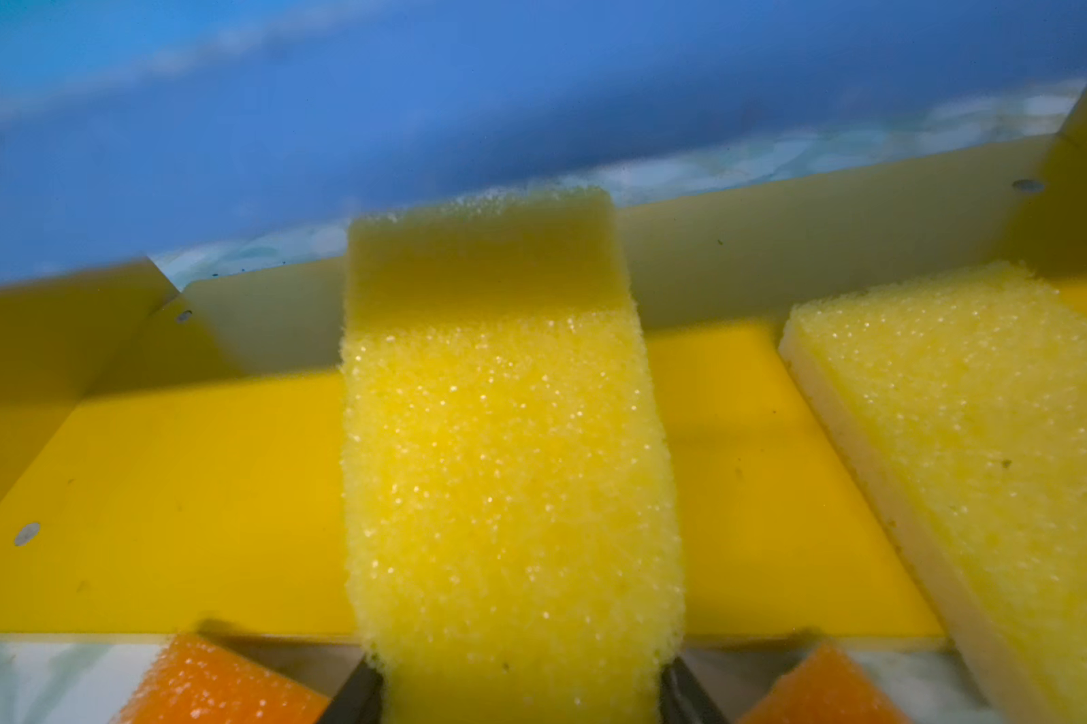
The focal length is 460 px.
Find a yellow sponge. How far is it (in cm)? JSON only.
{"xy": [517, 556], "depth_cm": 8.6}
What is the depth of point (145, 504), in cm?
19.3
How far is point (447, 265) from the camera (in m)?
0.111
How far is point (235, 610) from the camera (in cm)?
15.5
